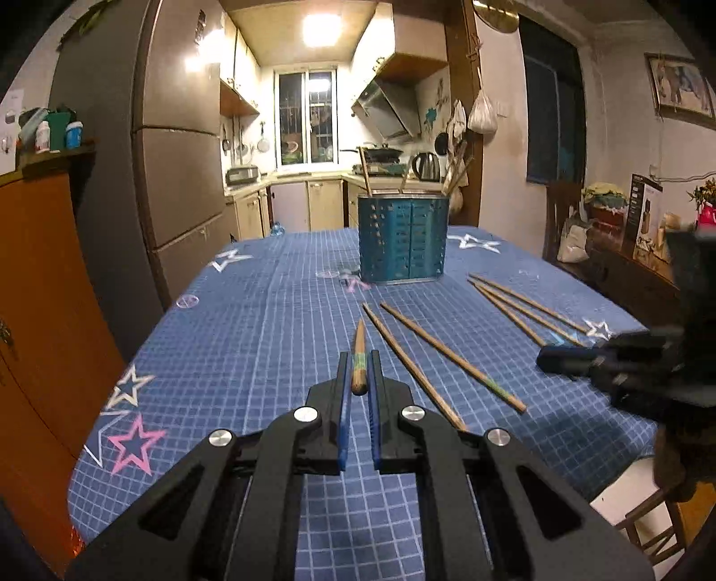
Could you check which is nearer to the camera, the tall fridge or the blue perforated utensil holder?
The blue perforated utensil holder.
I'd like to know the width of the blue perforated utensil holder. Give it in inches.
5.6 in.
Let me know the depth of the blue grid tablecloth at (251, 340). Give it in inches.
12.3 in.
